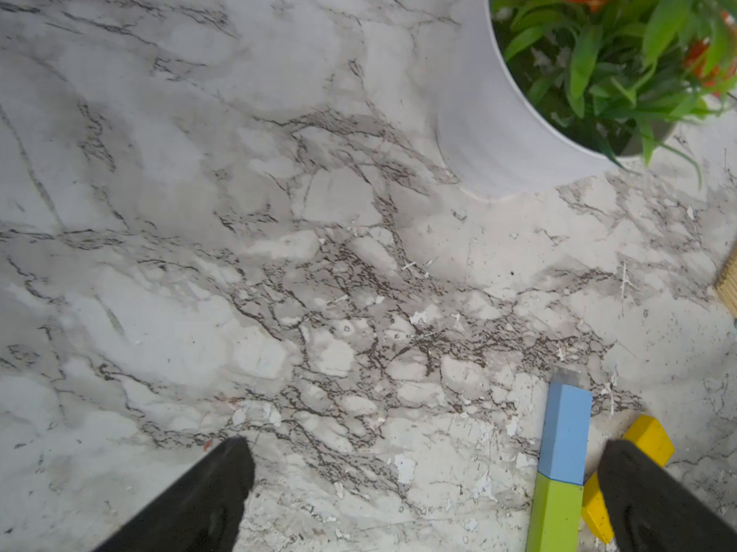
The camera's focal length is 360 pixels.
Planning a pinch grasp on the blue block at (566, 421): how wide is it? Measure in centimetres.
3.2 centimetres
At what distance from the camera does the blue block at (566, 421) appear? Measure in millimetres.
263 millimetres
